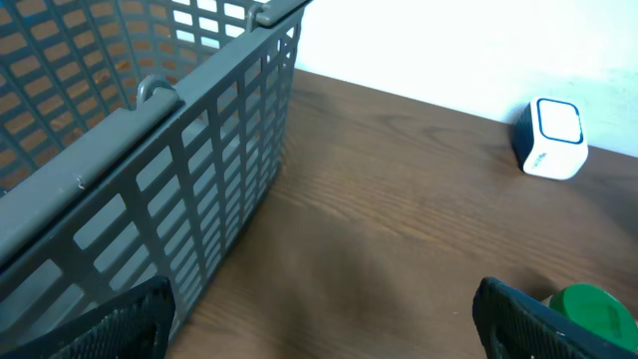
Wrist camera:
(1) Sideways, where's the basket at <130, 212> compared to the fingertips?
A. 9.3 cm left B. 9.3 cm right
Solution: A. 9.3 cm left
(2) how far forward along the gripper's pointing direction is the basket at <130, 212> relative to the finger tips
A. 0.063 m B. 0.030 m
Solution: A. 0.063 m
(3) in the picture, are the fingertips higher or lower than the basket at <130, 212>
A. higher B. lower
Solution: B. lower
